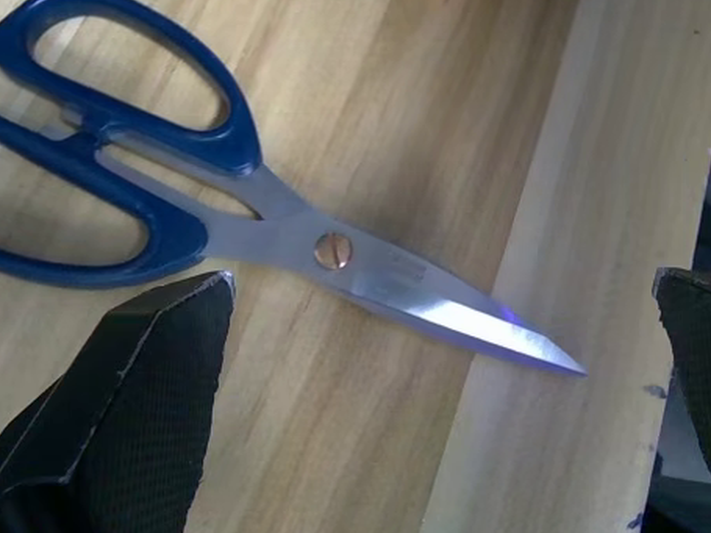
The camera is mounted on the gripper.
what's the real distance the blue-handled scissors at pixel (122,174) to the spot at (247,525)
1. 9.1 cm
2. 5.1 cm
1
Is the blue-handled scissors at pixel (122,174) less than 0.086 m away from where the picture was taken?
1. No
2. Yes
1
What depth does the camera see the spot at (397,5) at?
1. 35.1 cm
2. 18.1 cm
2
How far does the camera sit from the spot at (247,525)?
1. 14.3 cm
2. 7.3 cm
1
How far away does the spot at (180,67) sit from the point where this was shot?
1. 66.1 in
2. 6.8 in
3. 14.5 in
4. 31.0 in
2
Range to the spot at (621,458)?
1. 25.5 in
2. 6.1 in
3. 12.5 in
2
